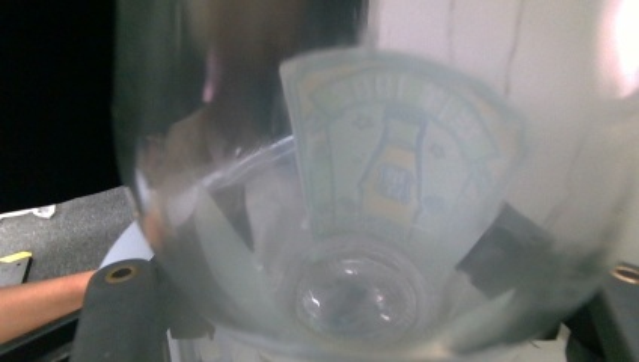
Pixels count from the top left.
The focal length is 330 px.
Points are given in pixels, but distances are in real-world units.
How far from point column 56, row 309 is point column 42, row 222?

4.7 feet

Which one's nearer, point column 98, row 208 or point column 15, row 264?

point column 15, row 264

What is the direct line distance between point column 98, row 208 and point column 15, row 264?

1.1 feet

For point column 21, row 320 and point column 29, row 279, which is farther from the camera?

point column 29, row 279

